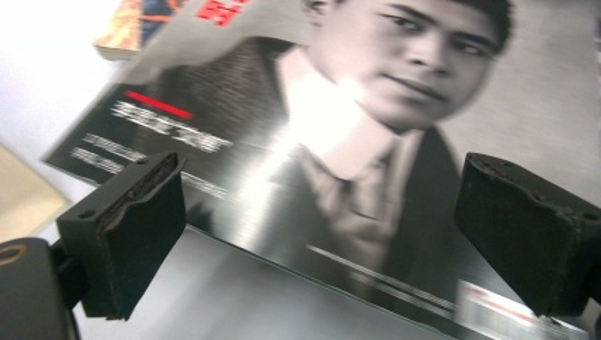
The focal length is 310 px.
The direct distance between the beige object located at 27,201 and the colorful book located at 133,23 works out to 4.0 in.
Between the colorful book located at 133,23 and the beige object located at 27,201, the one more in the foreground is the beige object.
